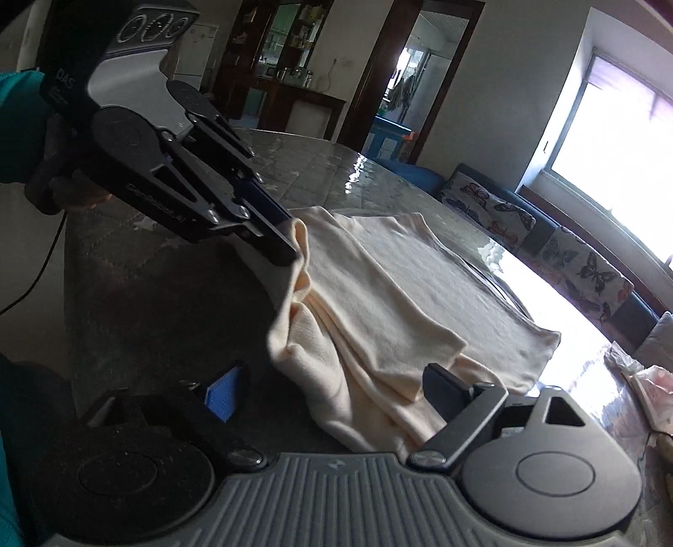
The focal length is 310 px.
Query: From where the camera stands, is the spot at pixel (386,228) or the spot at pixel (570,286) closer?
Result: the spot at pixel (386,228)
Query: From where the camera stands, is the spot at pixel (284,265) or the spot at pixel (519,287) closer?
Result: the spot at pixel (284,265)
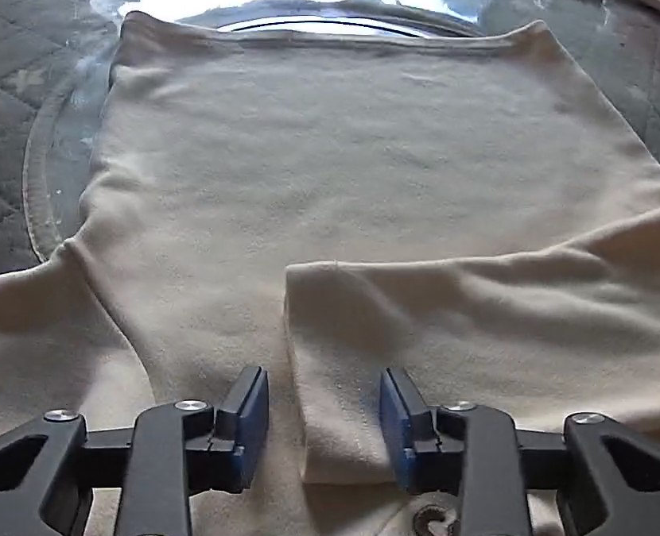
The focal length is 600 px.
Query: From where the camera stands, is the spot at pixel (283,71) or the spot at pixel (433,181) closer?
Result: the spot at pixel (433,181)
Query: From where the camera stands, is the spot at pixel (348,442) or the spot at pixel (174,310) closer?
Result: the spot at pixel (348,442)
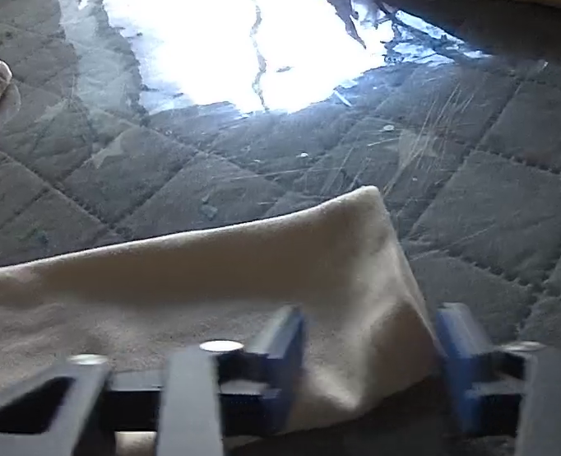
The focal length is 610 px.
Query: From where the camera stands, is the spot at pixel (201,225) or the spot at pixel (209,88) closer?
Result: the spot at pixel (201,225)
Query: From where the camera stands, is the spot at pixel (76,248) or the spot at pixel (212,251) closer?
Result: the spot at pixel (212,251)
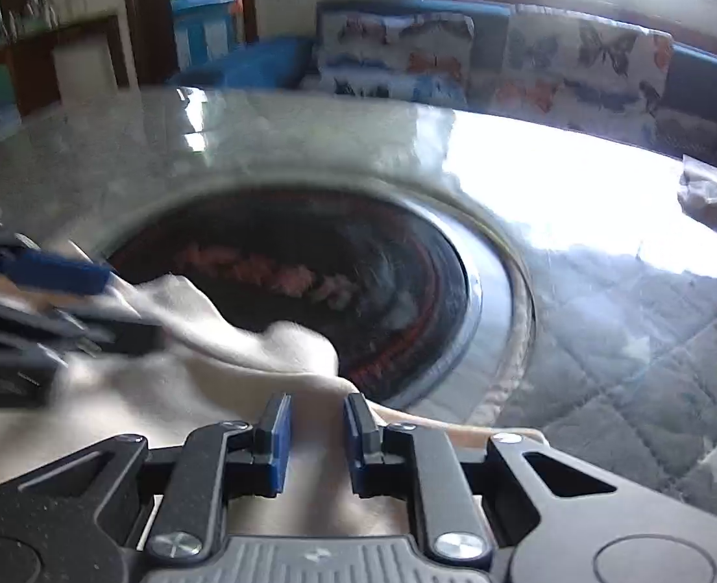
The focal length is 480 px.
Query: From where the camera stands, is the spot at pixel (508,145) or the spot at pixel (510,39) closer?
Result: the spot at pixel (508,145)
Query: From where the camera stands, is the spot at pixel (536,307) or the spot at pixel (676,459) closer?
Result: the spot at pixel (676,459)
